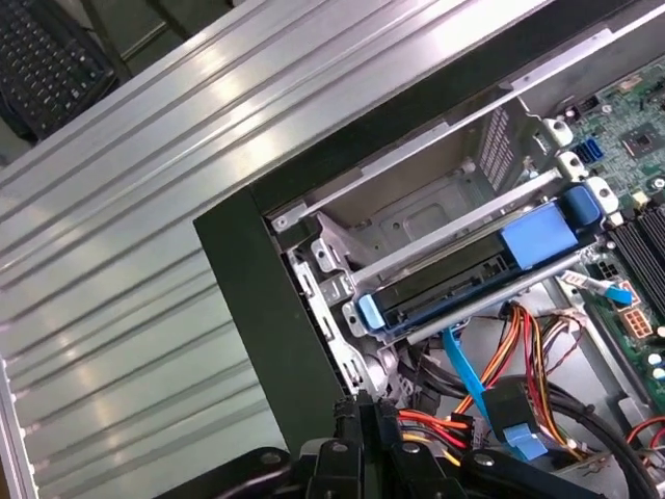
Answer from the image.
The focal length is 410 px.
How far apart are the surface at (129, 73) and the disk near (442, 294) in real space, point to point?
61.2 centimeters
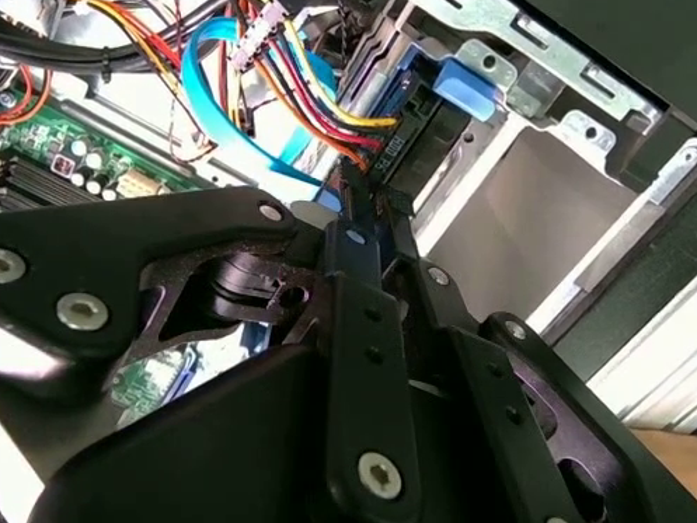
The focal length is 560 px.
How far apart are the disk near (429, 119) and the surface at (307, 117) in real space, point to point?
3.5 centimeters
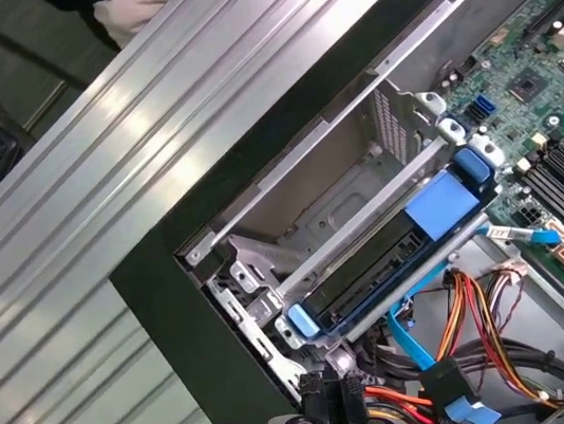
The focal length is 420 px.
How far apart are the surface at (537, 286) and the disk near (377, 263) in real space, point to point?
17.9 centimeters
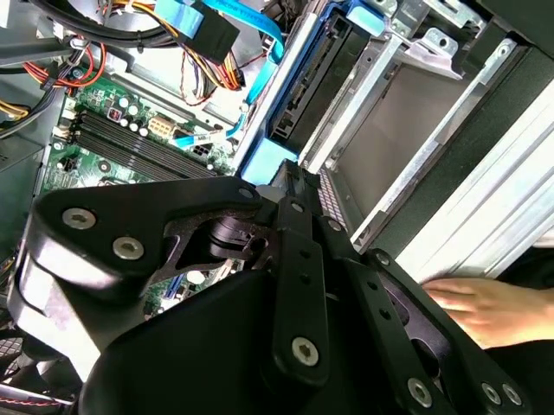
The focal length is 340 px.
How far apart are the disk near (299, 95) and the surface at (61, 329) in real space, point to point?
14.1 centimeters
